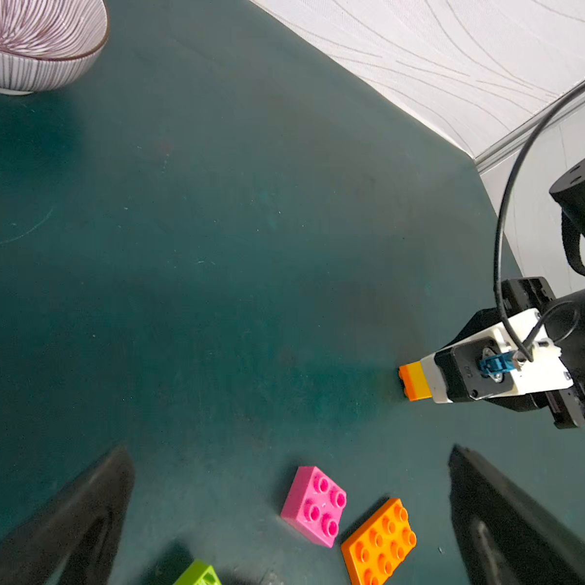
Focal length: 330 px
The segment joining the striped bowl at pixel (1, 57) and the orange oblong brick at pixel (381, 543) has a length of 14 in.
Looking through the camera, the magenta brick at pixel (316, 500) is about 8 in away.
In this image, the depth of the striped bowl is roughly 6 in.
